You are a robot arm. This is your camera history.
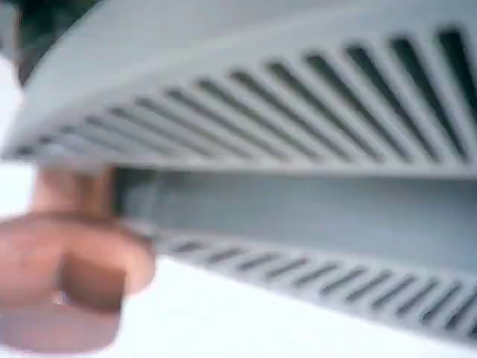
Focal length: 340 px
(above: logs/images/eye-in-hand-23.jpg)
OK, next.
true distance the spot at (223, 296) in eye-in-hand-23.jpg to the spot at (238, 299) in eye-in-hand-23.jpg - 12 millimeters
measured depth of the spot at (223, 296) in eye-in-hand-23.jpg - 236 millimeters
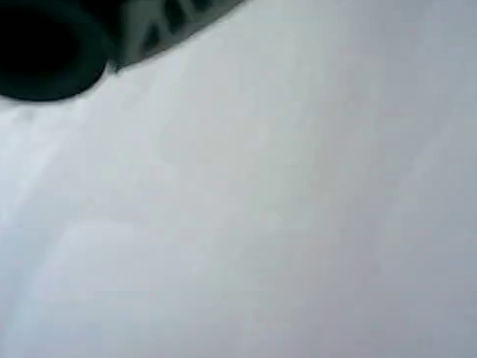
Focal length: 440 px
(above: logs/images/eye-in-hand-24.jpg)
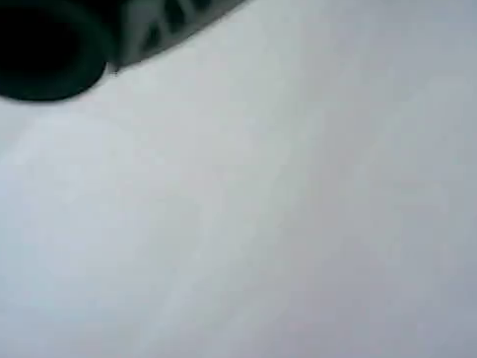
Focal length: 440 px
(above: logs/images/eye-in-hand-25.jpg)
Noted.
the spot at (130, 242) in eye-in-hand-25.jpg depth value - 251 millimeters
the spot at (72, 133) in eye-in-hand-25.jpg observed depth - 245 millimeters
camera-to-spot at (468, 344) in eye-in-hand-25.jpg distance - 261 millimeters
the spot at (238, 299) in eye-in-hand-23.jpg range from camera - 233 millimeters
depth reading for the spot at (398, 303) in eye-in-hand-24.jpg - 260 millimeters
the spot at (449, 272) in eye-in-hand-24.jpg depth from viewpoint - 260 millimeters
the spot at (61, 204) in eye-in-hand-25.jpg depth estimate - 248 millimeters
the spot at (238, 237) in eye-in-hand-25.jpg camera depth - 254 millimeters
